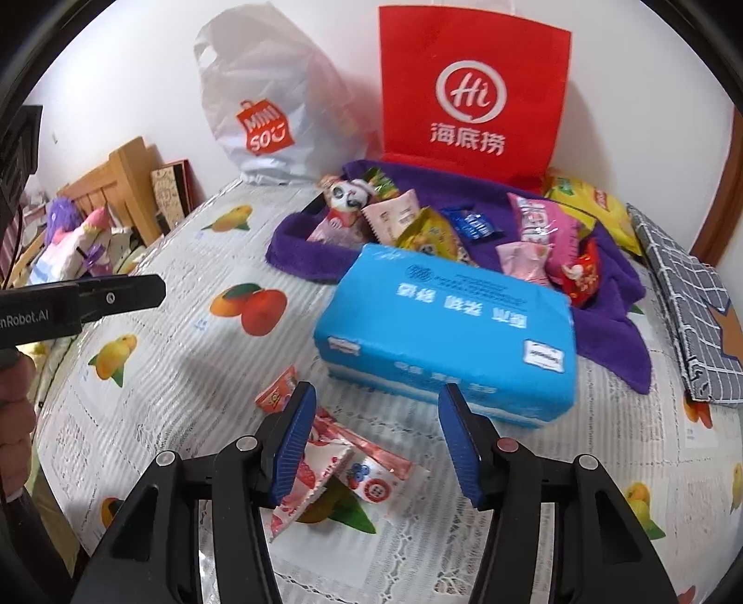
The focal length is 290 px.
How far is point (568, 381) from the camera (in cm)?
13.0
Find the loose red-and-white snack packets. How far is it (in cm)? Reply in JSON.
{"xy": [335, 460], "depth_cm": 13.2}
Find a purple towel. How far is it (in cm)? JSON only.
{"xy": [613, 325], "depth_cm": 17.4}
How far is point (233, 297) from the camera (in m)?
0.251
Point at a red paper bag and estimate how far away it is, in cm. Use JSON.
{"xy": [474, 88], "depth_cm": 24.4}
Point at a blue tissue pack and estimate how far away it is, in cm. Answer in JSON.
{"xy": [446, 335], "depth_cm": 15.0}
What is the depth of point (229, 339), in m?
0.221
